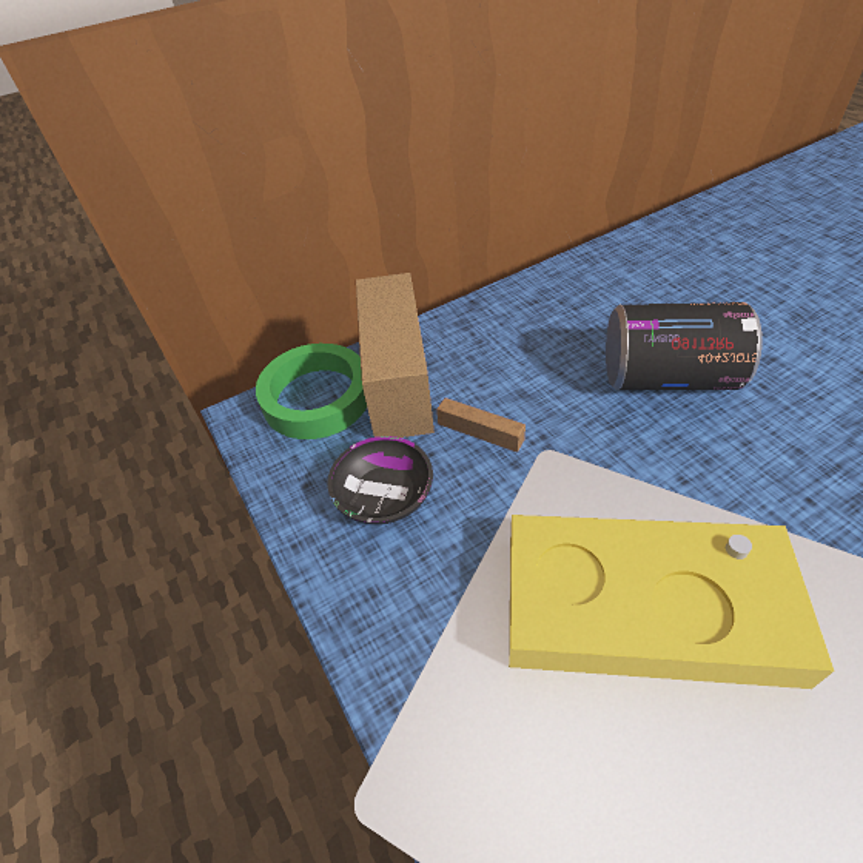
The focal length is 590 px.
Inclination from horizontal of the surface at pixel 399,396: 90°
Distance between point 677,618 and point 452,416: 9.1 in
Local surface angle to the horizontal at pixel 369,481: 1°
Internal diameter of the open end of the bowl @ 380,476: 3.0 in
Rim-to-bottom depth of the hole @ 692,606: 0.2 in
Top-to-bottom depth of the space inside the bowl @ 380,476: 0.7 in
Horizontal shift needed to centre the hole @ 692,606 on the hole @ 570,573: 3.0 in
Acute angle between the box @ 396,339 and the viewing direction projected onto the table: 2°
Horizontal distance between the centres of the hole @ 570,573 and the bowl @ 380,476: 6.3 in
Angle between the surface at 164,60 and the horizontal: 90°
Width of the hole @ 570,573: 1.7 in
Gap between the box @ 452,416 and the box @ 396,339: 0.2 in
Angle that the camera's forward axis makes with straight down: 41°
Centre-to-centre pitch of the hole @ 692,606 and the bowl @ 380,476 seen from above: 9.2 in
